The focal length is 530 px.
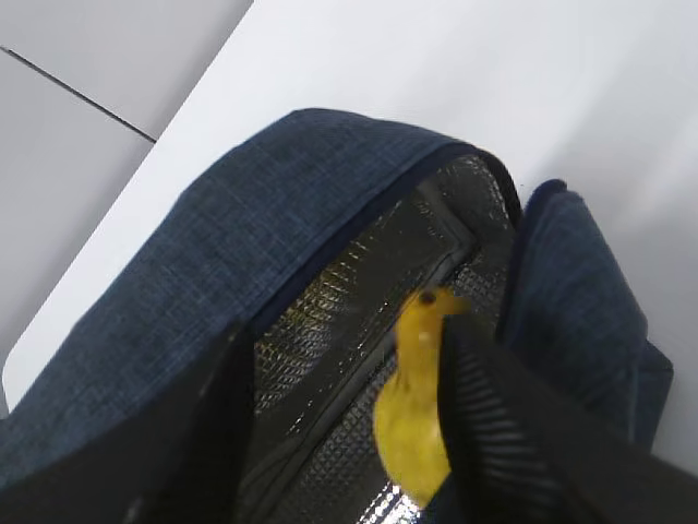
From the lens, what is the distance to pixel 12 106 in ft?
1.887

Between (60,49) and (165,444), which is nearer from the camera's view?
(165,444)

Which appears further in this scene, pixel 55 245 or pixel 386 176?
pixel 55 245

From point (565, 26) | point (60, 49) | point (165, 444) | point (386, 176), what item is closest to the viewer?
point (165, 444)

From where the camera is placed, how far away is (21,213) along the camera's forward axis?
2.076 ft

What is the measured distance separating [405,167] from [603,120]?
236mm

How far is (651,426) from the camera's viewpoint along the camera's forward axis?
23.3cm

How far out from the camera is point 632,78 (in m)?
0.330

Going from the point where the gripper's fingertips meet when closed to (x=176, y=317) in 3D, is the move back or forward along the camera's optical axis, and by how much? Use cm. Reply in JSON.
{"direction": "forward", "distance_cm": 2.7}

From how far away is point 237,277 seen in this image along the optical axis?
0.475ft

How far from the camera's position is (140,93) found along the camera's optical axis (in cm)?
63.3

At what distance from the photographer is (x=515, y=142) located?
0.358 meters

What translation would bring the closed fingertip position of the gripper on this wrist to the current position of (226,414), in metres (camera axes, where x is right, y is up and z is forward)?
(-0.021, -0.005, -0.027)

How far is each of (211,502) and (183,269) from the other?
0.080 meters

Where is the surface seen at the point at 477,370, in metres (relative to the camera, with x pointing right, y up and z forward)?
(0.022, -0.023, 0.094)

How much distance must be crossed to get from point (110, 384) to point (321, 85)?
41.2 cm

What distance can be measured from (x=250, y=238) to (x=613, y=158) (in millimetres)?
251

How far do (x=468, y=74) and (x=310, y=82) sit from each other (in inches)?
6.90

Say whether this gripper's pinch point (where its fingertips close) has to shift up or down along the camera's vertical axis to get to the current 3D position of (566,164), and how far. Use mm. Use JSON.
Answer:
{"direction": "up", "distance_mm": 73}

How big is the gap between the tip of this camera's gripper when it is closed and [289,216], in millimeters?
45

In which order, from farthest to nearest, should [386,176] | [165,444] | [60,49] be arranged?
[60,49] > [386,176] > [165,444]

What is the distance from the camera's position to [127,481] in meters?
0.063

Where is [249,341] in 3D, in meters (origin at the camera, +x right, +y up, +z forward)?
(-0.021, -0.020, 0.110)

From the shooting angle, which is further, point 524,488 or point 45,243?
point 45,243

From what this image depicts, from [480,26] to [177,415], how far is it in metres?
0.415

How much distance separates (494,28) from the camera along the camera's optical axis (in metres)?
0.413

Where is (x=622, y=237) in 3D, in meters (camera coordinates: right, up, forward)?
(0.146, 0.003, 0.290)
